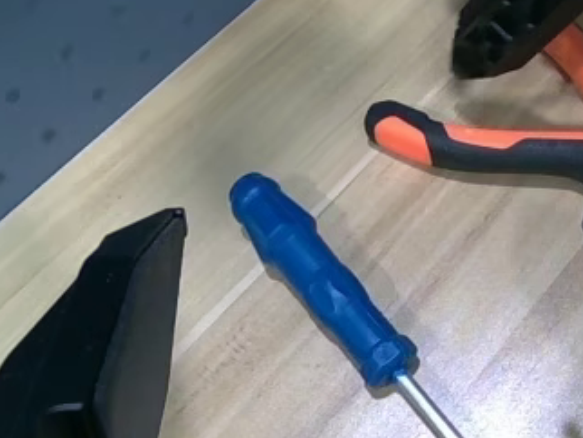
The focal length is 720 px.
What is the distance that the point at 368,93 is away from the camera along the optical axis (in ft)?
0.926

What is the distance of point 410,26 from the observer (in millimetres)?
295

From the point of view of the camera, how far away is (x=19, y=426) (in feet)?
0.263

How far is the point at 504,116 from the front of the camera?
267 mm

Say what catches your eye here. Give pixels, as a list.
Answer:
- screwdriver (323, 290)

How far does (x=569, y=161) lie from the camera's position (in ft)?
0.769
